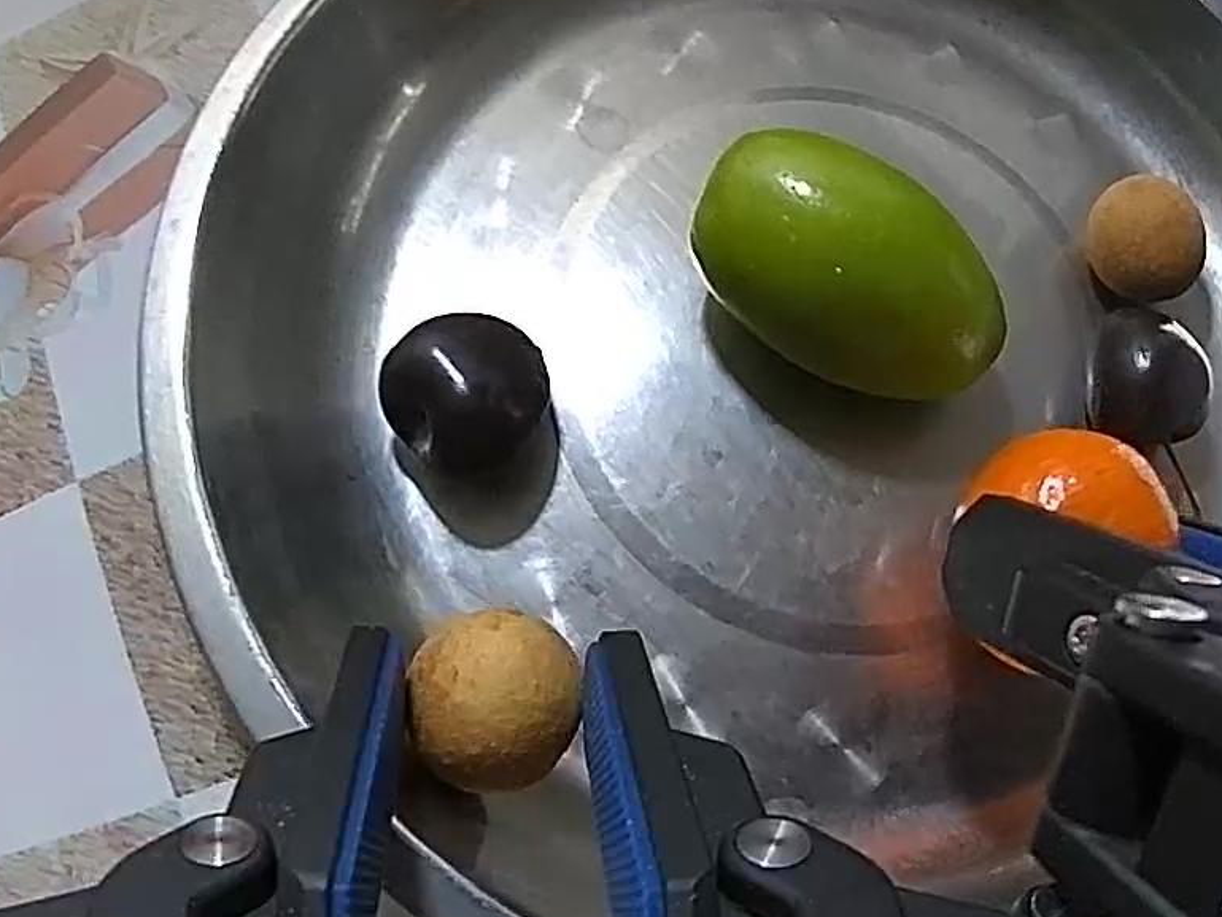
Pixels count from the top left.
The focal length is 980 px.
Which way, left or right, should you tell someone standing in front of the camera and facing it to turn so the green mango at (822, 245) is straight ahead? Answer: left
If one person said the small yellow fruit at (494, 682) is left of the green mango and another said the green mango is left of the small yellow fruit at (494, 682), which claim would be wrong, the first claim or the second claim? Answer: the second claim
Scanning the photo bottom row first and moving up, which gets encountered later, the dark plum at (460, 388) or the small yellow fruit at (494, 682)? Answer: the dark plum
